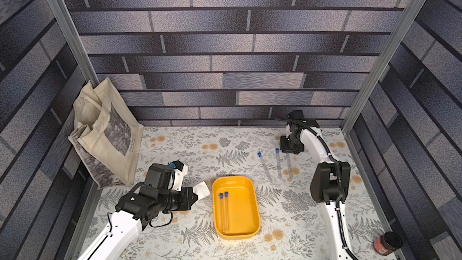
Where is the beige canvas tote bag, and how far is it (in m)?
(106, 136), 0.919 m
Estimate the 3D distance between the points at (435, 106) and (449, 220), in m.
0.341
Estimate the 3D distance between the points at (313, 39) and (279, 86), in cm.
23.6
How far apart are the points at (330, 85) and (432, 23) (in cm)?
38.9
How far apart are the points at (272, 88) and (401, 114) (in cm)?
50.5
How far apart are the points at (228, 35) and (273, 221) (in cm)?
73.1
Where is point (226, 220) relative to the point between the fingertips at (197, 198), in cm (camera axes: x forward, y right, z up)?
12.0, 10.1, -10.6
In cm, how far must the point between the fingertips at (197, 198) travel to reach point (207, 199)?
19.0
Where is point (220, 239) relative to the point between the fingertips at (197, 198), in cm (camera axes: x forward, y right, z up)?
8.1, 7.7, -16.3
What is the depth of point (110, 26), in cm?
89.0
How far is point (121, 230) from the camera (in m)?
0.500
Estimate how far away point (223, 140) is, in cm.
118.7
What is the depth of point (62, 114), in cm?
86.9
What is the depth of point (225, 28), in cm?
90.5
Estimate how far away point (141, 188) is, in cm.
61.2
